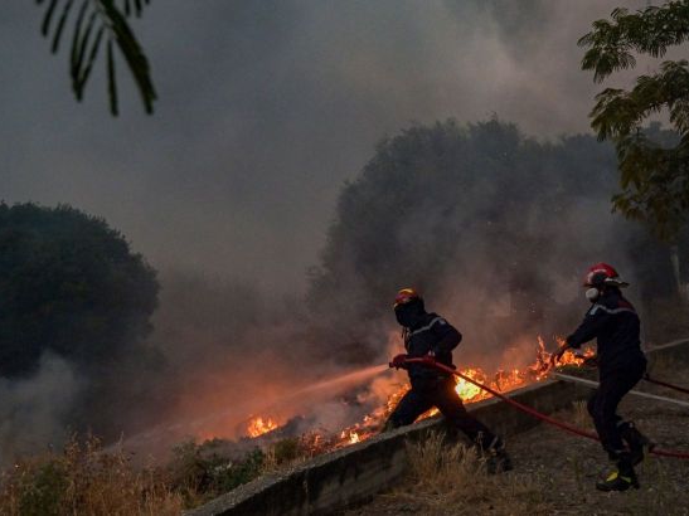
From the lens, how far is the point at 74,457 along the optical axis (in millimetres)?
5783

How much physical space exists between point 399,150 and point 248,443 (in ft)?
55.6

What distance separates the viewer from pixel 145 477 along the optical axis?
23.1 feet

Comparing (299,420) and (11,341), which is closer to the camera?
(299,420)

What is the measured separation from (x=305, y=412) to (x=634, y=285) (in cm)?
1240

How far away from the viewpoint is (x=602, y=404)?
17.5 feet

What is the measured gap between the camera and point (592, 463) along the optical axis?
6.04 m

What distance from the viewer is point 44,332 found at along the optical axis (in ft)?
67.2

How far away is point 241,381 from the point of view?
90.0 feet

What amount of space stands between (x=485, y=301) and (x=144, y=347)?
41.7 ft

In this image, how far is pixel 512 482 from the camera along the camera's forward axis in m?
5.40

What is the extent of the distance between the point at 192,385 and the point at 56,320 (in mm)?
6636

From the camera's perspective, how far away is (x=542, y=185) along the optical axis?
23036 millimetres

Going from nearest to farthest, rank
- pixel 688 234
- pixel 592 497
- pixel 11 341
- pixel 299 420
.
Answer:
pixel 592 497 → pixel 299 420 → pixel 11 341 → pixel 688 234

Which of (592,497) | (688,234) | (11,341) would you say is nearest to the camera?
(592,497)

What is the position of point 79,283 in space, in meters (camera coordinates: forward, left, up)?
(21.51, 9.10, -0.89)

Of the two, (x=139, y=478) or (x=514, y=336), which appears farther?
(x=514, y=336)

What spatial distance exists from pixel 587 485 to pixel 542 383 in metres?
3.36

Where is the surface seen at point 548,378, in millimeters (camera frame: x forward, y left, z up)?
(9044, -3021, -1779)

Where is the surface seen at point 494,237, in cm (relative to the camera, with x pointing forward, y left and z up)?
(2242, -549, 76)

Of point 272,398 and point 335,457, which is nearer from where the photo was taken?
point 335,457

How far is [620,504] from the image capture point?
15.6ft

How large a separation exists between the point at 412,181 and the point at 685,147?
1791 cm
